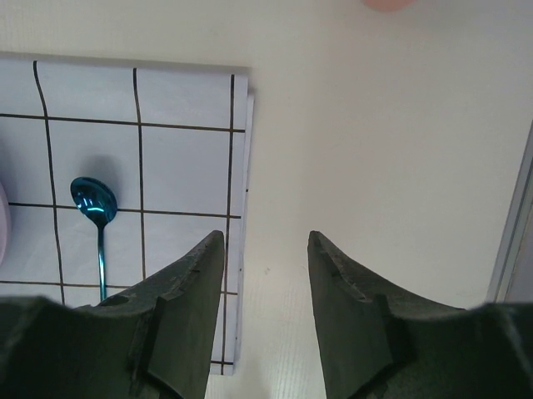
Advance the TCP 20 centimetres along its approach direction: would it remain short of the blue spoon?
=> No.
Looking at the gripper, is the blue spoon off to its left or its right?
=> It's left for the blue spoon.
